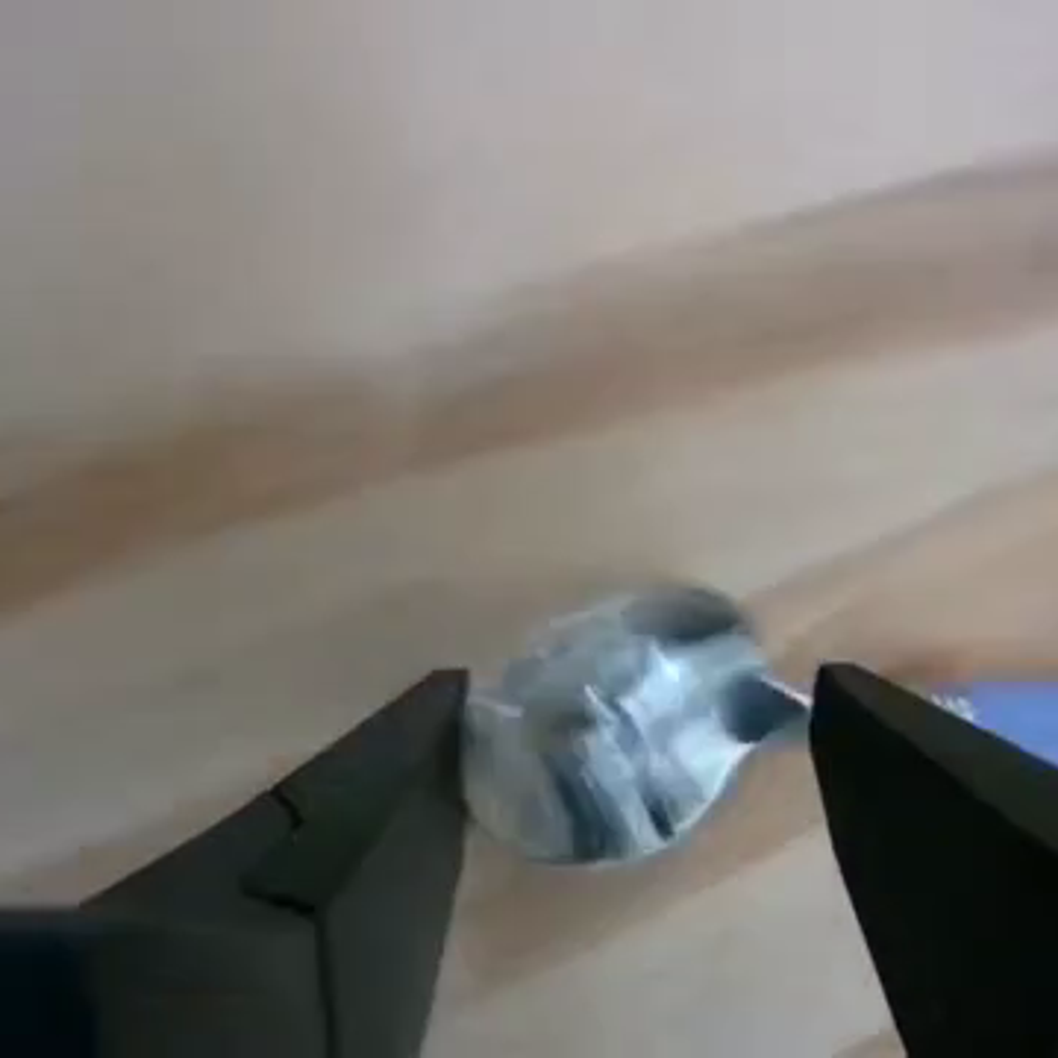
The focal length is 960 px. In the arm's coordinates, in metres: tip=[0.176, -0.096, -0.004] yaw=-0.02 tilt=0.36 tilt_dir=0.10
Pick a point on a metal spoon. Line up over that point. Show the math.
Metal spoon: pixel (618, 721)
Where the gripper would land: (646, 704)
Gap right in the image ≈ -0.006 m
Gap up in the image ≈ 0.003 m
Image right, in the arm's axes = (cos(yaw), sin(yaw)) = (cos(-0.02), sin(-0.02)) = (1.000, -0.020)
Image up, in the arm's axes = (-sin(yaw), cos(yaw)) = (0.020, 1.000)
Move = gap right × image right + gap up × image up = -0.006 × (1.000, -0.020) + 0.003 × (0.020, 1.000) = (-0.006, 0.003) m
New position = tip + move = (0.176, -0.096) + (-0.006, 0.003) = (0.170, -0.093) m
Length of the move = √((-0.006)² + 0.003²) = 0.007 m
Lined up already (within 0.02 m)? 0.007 < 0.02, so yes
